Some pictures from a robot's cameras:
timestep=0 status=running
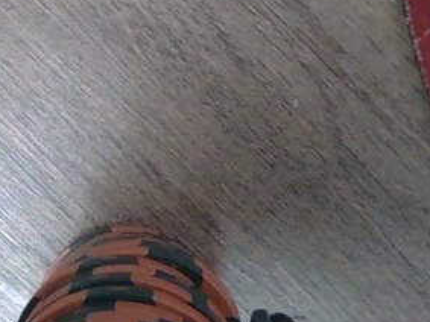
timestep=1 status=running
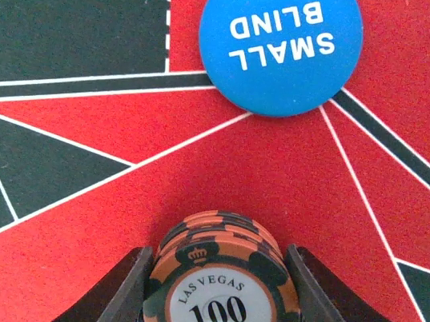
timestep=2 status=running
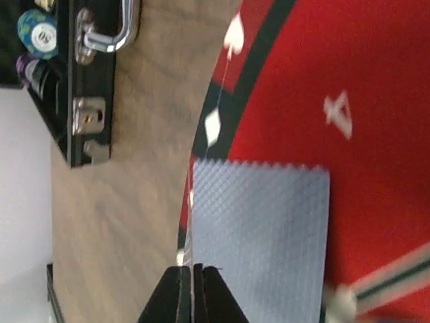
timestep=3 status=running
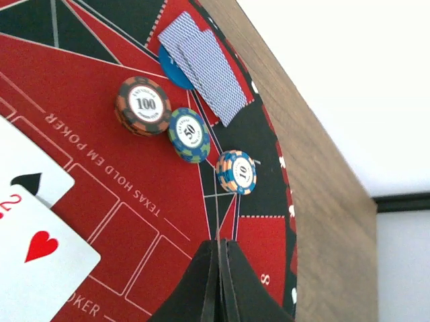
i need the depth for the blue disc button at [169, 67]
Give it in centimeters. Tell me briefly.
Somewhere near 22.0 centimeters.
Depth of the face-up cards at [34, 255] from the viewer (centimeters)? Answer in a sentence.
I'd estimate 12.9 centimeters.
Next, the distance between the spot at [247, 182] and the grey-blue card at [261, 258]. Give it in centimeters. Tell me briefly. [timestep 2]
About 2.9 centimeters apart.
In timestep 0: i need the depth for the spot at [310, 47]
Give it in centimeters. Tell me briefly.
Estimated at 13.3 centimeters.
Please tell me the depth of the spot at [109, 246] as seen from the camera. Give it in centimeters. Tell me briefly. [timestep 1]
10.0 centimeters or so.
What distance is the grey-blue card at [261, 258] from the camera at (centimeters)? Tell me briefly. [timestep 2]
Depth: 14.7 centimeters.
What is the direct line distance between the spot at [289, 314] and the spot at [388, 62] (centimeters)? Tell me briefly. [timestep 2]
Around 8.8 centimeters.
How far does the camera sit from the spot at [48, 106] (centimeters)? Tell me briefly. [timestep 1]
9.9 centimeters.
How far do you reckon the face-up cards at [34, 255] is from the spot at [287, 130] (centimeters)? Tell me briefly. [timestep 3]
Roughly 30.6 centimeters in a straight line.
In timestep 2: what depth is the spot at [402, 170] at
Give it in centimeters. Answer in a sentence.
It's 10.3 centimeters away.
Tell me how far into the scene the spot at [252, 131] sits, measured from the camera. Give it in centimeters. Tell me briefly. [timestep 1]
Around 9.7 centimeters.
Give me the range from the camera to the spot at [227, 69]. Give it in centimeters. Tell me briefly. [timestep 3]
Approximately 27.5 centimeters.
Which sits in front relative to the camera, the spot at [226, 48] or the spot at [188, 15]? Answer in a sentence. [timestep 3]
It's the spot at [188, 15].
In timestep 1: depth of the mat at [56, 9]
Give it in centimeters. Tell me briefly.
9.8 centimeters from the camera.
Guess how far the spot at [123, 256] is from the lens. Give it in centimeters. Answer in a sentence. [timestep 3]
That's 16.2 centimeters.
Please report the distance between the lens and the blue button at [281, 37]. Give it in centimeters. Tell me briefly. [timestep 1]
9.2 centimeters, roughly.
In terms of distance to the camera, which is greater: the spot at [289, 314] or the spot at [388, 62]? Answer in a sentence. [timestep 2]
It would be the spot at [289, 314].
